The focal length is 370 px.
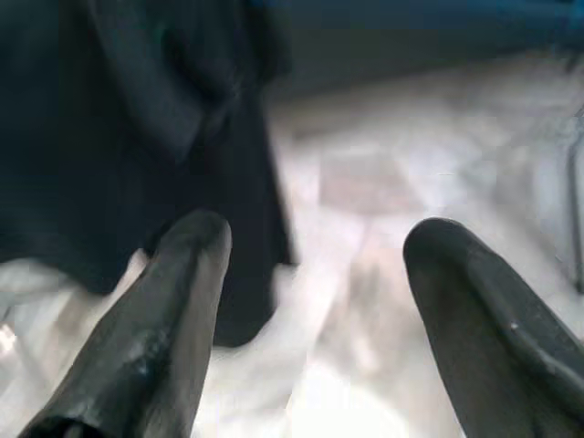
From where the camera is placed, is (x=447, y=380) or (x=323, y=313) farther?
(x=323, y=313)

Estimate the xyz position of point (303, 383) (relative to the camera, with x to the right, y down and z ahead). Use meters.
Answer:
(0.026, 0.330, 0.748)

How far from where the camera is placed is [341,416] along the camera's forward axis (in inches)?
27.83

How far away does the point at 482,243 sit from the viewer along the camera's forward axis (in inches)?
3.12

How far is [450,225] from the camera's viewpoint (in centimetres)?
8.8

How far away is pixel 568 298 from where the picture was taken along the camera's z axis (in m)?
0.876

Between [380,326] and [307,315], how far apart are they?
0.547ft

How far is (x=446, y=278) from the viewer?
78 mm

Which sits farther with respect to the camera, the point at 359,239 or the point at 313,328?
the point at 359,239

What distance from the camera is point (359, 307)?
2.814 ft

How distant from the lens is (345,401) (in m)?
0.726

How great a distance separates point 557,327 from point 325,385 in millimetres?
756

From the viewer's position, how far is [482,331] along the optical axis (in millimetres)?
65

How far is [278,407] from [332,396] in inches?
4.30

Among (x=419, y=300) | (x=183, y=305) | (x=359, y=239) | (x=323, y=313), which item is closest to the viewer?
(x=183, y=305)

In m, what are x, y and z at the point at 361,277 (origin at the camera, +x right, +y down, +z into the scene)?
(0.176, 0.139, 0.913)

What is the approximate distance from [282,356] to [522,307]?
77.4 cm

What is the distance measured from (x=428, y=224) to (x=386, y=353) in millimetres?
773

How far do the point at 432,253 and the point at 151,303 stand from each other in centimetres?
6.2

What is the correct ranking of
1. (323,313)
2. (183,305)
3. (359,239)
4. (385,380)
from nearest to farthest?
(183,305) < (385,380) < (323,313) < (359,239)

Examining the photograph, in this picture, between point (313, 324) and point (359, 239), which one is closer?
point (313, 324)

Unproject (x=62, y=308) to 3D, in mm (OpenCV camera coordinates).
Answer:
(-529, 201, 847)

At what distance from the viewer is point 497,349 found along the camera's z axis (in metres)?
0.061
